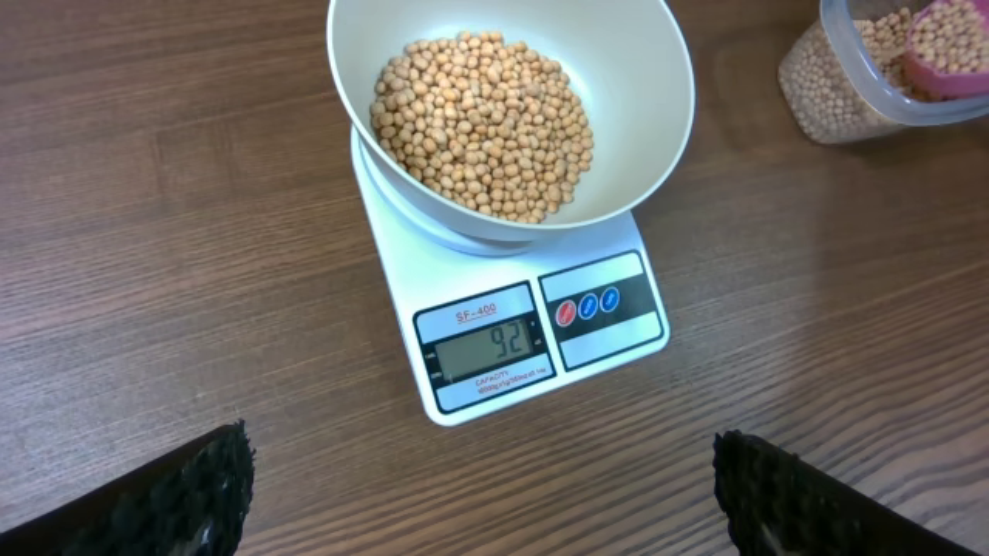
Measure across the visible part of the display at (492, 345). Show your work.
Actual size ≈ 4.9 cm
Edges: (441, 363), (528, 334)
Apparent size = sqrt((528 - 441)^2 + (363 - 334)^2) = 92 px
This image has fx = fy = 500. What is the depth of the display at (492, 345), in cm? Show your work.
Distance = focal length * actual size / apparent size = 500 * 4.9 / 92 = 26.6 cm
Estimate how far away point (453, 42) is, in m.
0.28
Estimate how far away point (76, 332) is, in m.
0.24
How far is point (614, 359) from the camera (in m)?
0.29
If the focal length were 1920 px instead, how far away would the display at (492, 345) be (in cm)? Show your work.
Distance = focal length * actual size / apparent size = 1920 * 4.9 / 92 = 102.3 cm
